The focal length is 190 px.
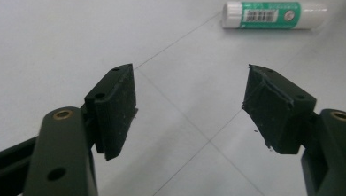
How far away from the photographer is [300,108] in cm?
7.5

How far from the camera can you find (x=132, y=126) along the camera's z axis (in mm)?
152

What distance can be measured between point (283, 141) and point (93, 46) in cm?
18.3

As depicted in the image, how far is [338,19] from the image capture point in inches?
8.12

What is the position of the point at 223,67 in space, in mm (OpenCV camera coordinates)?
(47, -29, 179)

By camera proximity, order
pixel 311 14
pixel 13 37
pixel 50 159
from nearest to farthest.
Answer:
1. pixel 50 159
2. pixel 311 14
3. pixel 13 37

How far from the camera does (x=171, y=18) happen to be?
21.0 centimetres

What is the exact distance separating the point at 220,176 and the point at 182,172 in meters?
0.03

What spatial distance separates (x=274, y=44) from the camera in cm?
19.1

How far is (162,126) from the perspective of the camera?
0.15 meters

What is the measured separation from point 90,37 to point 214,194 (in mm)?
184

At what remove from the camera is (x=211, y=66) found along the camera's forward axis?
17.9 cm

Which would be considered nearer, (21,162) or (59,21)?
(21,162)

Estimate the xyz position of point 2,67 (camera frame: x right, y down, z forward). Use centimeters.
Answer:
(-15.9, -2.9, 18.1)

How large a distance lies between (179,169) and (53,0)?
0.782 feet

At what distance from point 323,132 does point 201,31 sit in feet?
0.52

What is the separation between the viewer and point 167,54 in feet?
0.61

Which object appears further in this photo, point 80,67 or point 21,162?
point 80,67

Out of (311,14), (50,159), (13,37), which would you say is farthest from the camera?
(13,37)

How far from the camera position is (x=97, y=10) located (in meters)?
0.22

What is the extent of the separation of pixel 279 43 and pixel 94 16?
7.91 inches

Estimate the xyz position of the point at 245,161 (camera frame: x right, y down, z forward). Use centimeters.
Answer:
(5.2, 4.6, 13.7)

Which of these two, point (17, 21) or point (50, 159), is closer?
point (50, 159)
